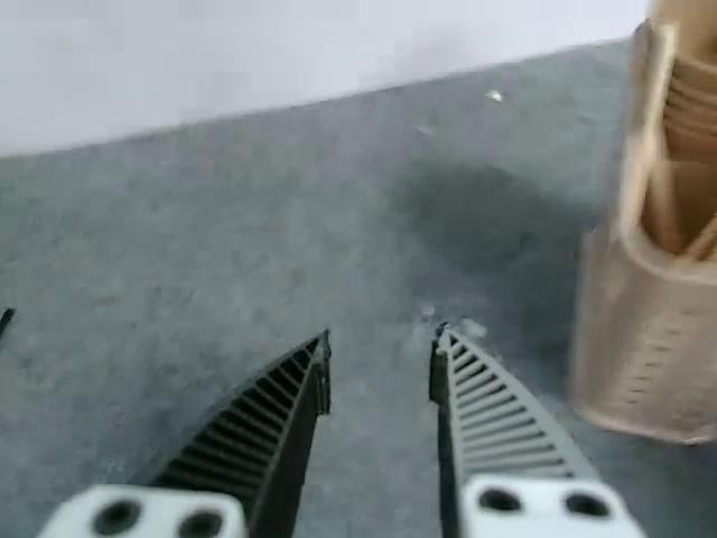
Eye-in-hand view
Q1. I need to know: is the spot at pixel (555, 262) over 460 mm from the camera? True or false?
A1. False

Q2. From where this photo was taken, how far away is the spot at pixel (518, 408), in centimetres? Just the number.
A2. 9.6

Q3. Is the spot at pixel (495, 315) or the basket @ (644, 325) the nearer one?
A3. basket @ (644, 325)

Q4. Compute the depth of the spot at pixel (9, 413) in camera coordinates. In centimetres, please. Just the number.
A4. 37.2

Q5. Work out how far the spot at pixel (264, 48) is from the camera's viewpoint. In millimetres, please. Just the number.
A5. 464

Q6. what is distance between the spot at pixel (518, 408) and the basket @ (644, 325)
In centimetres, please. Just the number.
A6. 13.3

